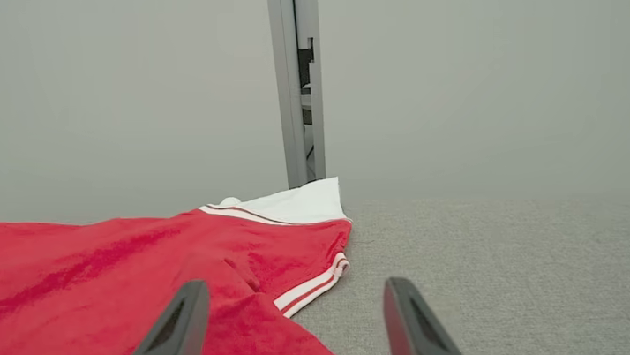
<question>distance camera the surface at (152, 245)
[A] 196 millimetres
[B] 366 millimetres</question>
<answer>[B]</answer>
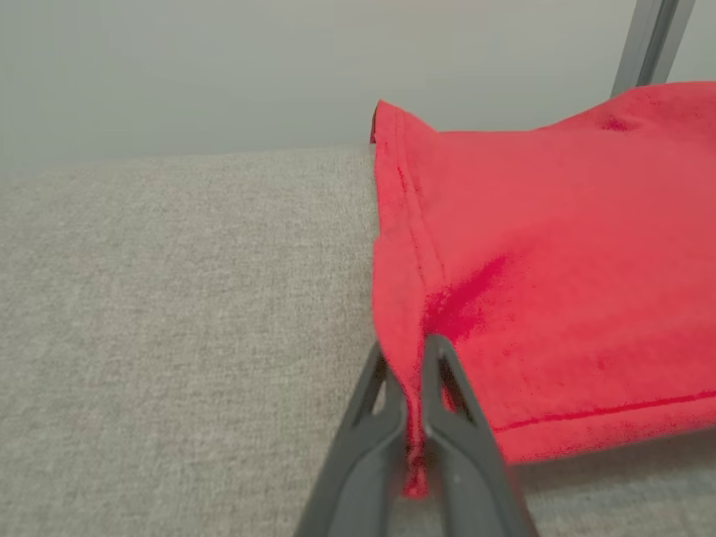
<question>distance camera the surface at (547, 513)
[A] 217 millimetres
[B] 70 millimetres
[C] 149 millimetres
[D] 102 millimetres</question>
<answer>[D]</answer>
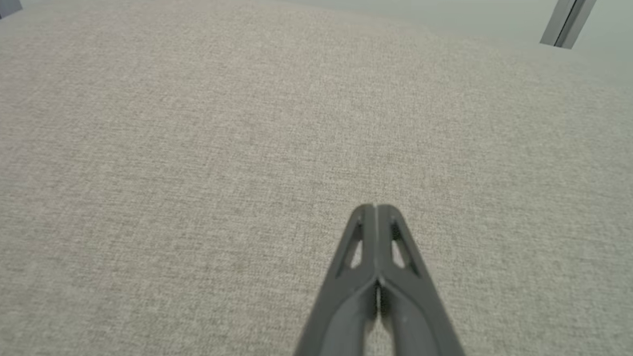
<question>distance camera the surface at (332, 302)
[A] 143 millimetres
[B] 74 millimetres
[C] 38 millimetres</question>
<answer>[B]</answer>
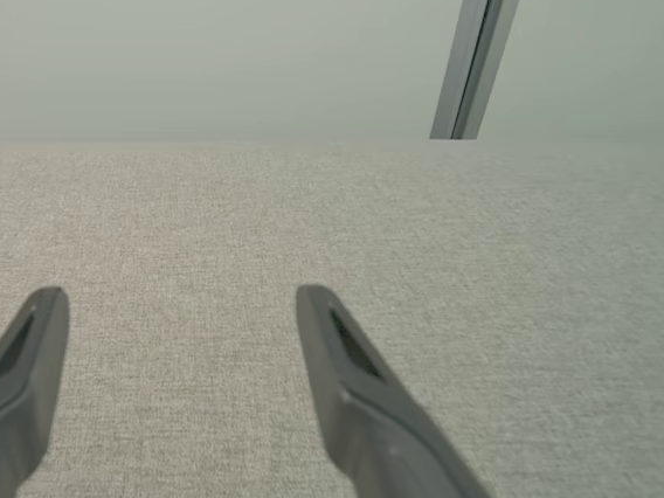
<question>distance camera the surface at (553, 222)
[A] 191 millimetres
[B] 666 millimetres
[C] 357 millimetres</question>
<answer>[C]</answer>
